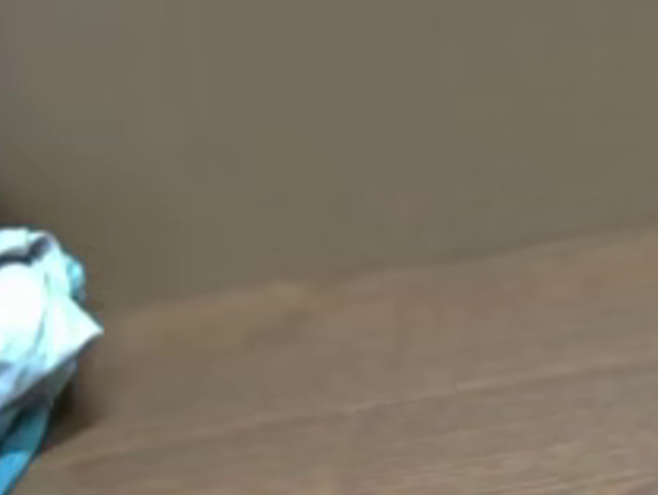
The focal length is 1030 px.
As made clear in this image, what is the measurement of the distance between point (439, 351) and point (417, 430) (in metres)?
0.07

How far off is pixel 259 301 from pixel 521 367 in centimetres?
18.5

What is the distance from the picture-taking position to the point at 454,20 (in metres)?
0.56

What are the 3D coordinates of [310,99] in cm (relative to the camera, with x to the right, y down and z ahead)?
(-0.8, -8.0, 58.2)

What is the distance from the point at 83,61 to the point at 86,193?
75 mm

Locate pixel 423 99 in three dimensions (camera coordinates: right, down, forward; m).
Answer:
(0.055, -0.082, 0.582)

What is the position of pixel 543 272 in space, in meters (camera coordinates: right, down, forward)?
(0.124, 0.015, 0.581)

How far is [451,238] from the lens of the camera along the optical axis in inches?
24.37

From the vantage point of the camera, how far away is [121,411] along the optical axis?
522 millimetres

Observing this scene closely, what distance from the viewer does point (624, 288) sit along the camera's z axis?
54.5 centimetres

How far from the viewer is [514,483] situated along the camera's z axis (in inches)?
15.87

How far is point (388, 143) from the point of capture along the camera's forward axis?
593mm

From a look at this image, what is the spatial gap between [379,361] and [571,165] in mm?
176

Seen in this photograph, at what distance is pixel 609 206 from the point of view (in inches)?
24.01

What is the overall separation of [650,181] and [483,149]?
0.10m

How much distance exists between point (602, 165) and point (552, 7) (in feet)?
0.32

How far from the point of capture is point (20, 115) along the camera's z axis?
1.922 ft

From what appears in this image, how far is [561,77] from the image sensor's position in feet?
1.89
